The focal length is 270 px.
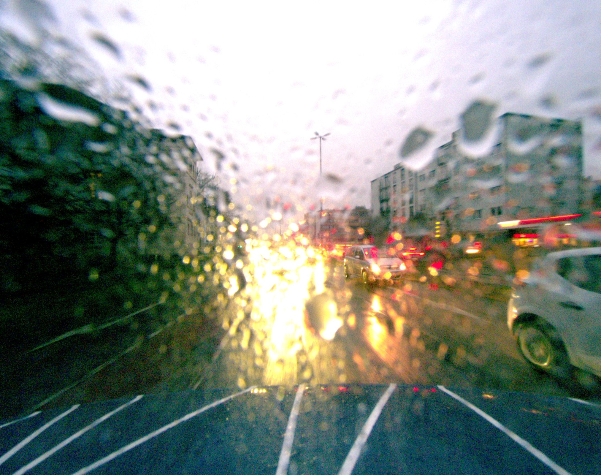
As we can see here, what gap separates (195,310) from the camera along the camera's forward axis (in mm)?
7667

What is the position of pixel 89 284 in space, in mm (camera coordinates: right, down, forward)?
(-10131, 2285, 12984)

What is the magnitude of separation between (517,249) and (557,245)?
26.1 feet

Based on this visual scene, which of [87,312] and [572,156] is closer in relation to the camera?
[87,312]

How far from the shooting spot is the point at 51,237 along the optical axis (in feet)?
59.5

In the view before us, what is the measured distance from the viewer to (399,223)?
192 ft

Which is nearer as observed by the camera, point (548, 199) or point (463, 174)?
point (548, 199)

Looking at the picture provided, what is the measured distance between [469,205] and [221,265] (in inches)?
1443

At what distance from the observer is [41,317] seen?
676cm

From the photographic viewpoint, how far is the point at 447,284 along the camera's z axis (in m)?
9.51

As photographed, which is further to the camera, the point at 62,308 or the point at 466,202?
the point at 466,202

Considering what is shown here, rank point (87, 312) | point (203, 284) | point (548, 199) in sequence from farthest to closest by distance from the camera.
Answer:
point (548, 199) → point (203, 284) → point (87, 312)

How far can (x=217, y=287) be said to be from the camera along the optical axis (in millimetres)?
12295

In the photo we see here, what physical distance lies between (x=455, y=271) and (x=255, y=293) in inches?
1241

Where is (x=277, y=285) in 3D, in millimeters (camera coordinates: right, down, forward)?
(-1165, 2468, 13665)

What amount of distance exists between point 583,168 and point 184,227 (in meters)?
52.0

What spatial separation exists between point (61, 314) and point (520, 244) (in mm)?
44253

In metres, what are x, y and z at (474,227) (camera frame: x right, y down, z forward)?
(25.68, -1.44, 39.75)

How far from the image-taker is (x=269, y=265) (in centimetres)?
1399

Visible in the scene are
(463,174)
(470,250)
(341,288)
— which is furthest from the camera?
(463,174)

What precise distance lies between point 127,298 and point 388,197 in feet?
197

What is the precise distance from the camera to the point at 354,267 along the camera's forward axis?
40.2ft

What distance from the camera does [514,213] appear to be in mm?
34608
